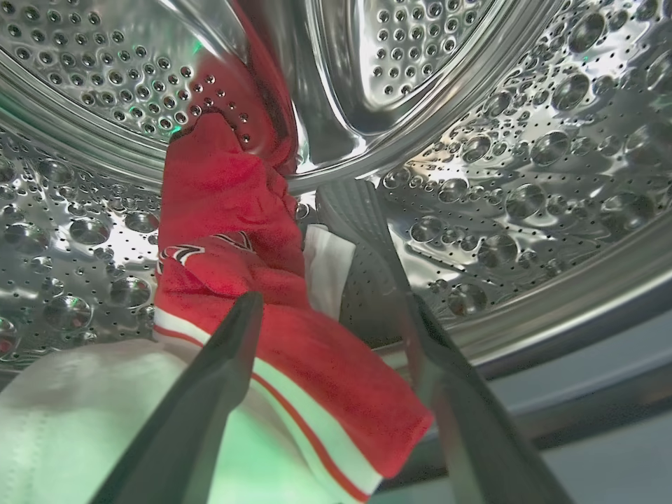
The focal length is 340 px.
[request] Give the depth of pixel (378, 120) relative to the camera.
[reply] approx. 32.0 cm
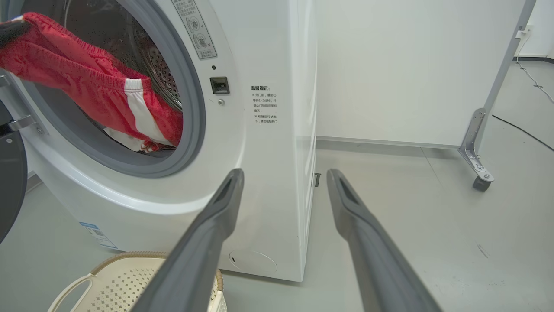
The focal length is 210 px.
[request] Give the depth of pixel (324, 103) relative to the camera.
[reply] approx. 79.1 cm
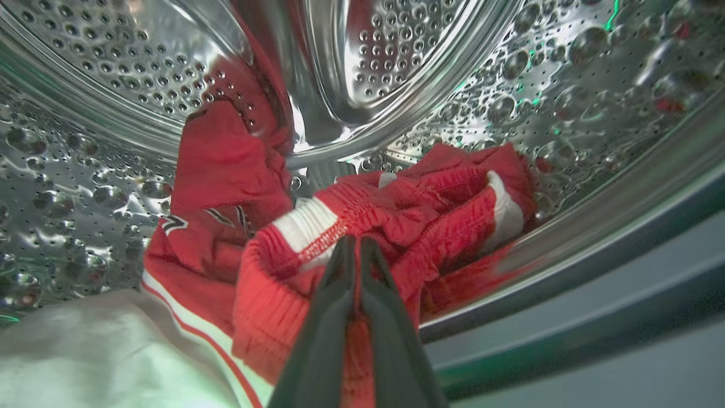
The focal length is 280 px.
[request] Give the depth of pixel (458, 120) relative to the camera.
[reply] approx. 27.1 cm
